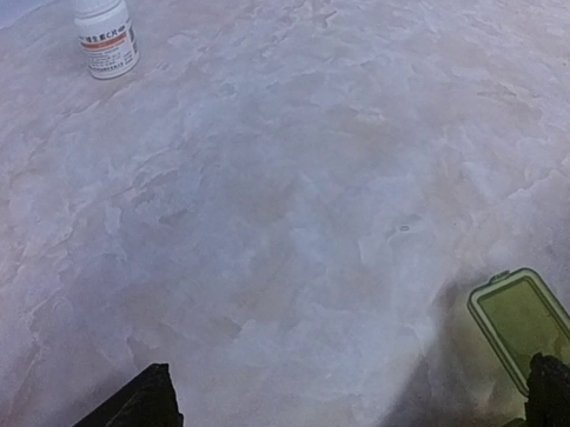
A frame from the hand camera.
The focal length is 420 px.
**Question:** Scanning the photo from its left edge to its right, does the centre come after or before the white bottle at (103, 20)?
**Answer:** After

**Question:** Is the white bottle at (103, 20) in the direction the gripper goes when it moves right in the camera image?
**Answer:** No

